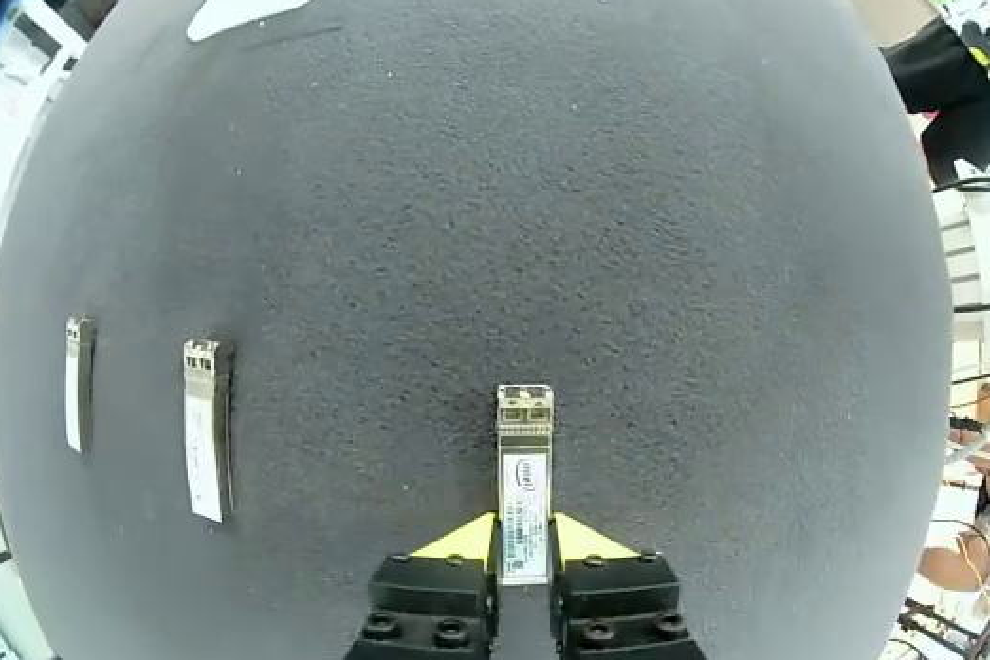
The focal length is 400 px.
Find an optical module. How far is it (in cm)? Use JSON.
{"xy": [526, 450], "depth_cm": 10.1}
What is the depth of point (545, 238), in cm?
11.0
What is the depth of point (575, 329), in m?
0.110
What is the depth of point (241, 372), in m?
0.101
